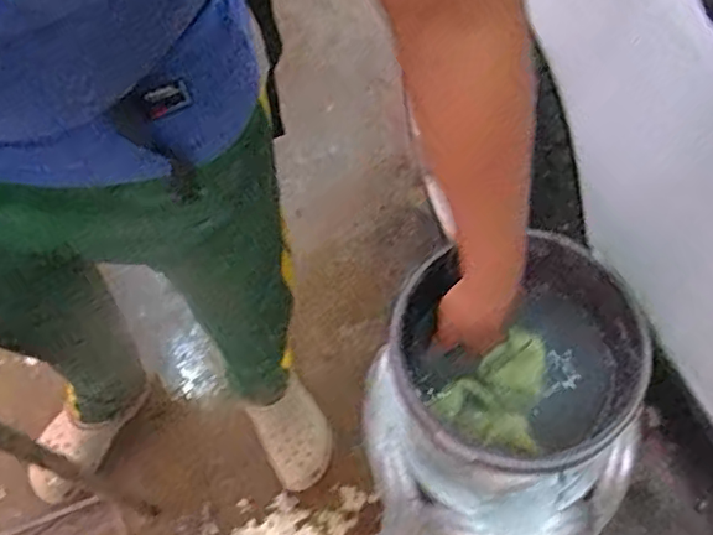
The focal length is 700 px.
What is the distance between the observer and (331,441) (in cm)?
127.0

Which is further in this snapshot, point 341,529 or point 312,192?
point 312,192

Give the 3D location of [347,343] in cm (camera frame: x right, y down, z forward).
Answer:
(-1.8, 14.6, 135.0)

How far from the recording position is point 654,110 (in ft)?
2.399

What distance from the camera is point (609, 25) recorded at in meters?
0.764

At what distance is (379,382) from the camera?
34.09 inches

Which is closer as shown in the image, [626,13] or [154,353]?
[626,13]

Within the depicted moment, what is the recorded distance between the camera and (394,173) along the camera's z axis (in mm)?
1474

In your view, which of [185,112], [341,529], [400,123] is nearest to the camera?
[185,112]

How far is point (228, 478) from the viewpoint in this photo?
48.25 inches

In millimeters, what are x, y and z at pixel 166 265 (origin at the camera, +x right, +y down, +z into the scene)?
(-193, -2, 715)

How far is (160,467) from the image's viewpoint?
4.024 feet

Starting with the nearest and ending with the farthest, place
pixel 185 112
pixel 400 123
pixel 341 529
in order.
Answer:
pixel 185 112 < pixel 341 529 < pixel 400 123

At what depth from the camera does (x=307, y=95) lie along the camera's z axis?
159.1cm

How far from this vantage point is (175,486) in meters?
1.218

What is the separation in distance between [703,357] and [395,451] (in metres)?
0.353

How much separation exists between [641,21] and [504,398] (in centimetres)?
41.0

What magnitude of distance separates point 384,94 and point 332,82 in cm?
13.7

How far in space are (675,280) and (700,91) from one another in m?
0.203

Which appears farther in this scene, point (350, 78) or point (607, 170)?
point (350, 78)

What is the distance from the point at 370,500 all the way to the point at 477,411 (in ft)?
1.929

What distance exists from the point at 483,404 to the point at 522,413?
38 millimetres

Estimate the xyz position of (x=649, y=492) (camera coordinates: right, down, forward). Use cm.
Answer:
(46.8, 35.9, 112.5)
